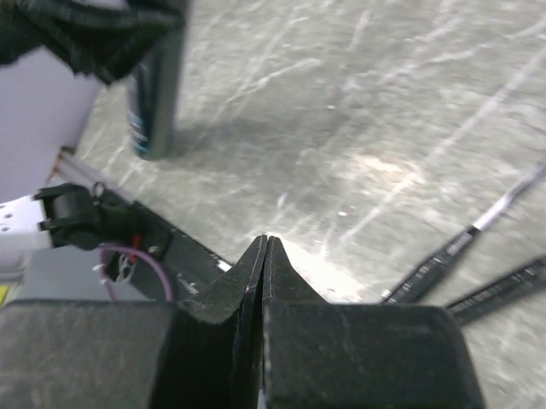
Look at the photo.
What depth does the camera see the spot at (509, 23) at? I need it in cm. 35.6 centimeters
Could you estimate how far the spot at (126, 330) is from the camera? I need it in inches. 1.3 inches
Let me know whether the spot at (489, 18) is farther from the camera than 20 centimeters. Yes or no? yes
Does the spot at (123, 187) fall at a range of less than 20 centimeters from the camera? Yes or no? no
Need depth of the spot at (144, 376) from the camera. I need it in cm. 3.0 centimeters
